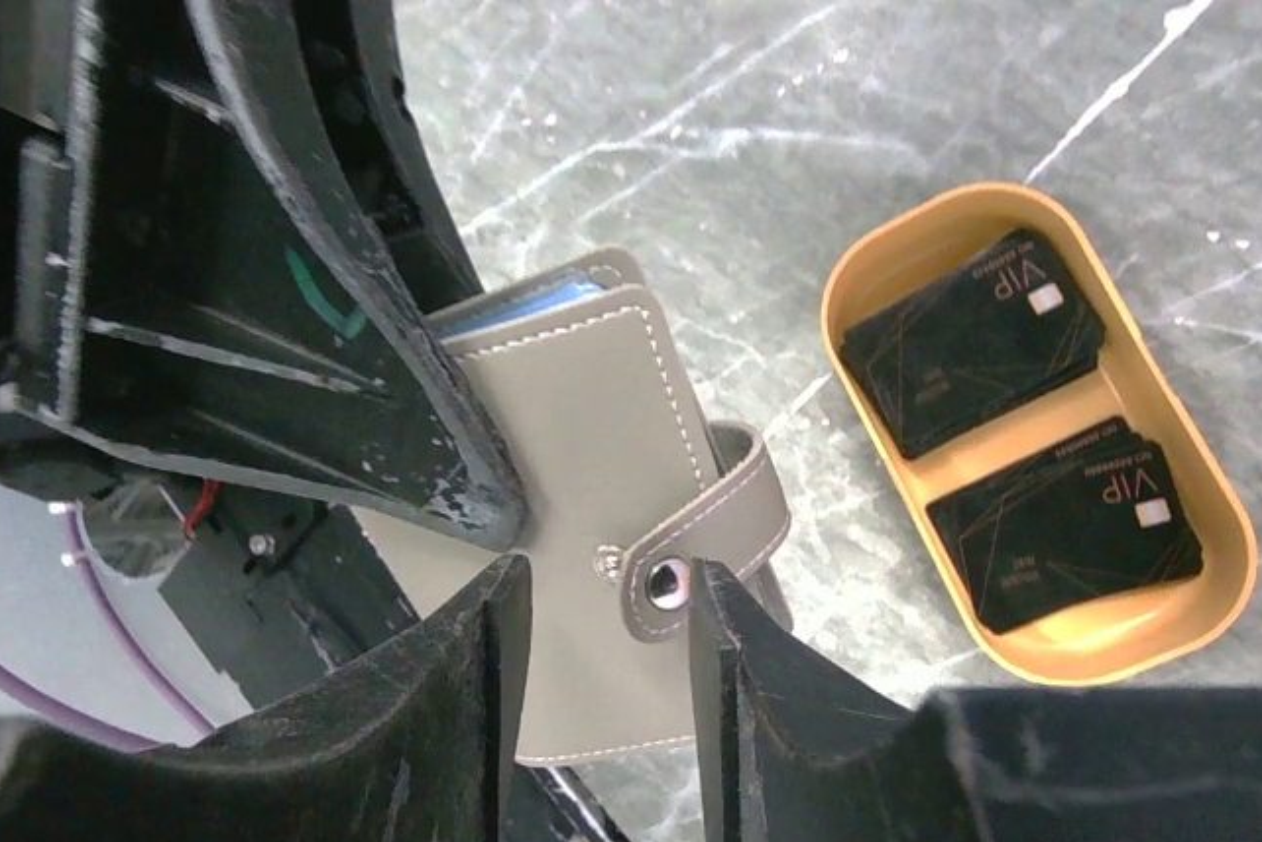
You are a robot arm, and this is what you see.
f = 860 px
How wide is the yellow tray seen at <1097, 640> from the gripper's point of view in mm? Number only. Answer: 106
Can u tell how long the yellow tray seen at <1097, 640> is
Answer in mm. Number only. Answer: 191
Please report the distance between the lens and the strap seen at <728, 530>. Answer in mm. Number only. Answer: 166
